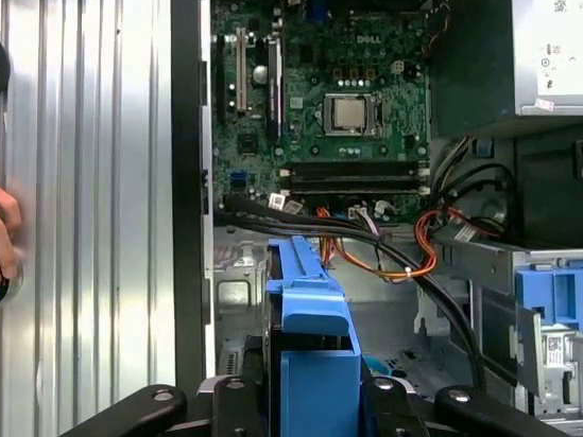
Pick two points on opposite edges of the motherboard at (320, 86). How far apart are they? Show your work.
Real span ≈ 20.4 cm
Edges: (316, 205), (323, 17)
Span in pixels = √((323 − 316)² + (205 − 17)²) = 188 px
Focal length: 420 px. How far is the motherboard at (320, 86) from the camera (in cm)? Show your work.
Depth = focal length × real span ÷ span in pixels = 420 × 20.4 ÷ 188 = 45.6 cm
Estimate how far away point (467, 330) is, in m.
0.344
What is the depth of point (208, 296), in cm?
28.9
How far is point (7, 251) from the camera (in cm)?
40.6
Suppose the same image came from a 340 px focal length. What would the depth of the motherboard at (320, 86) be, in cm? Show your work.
Depth = focal length × real span ÷ span in pixels = 340 × 20.4 ÷ 188 = 36.9 cm
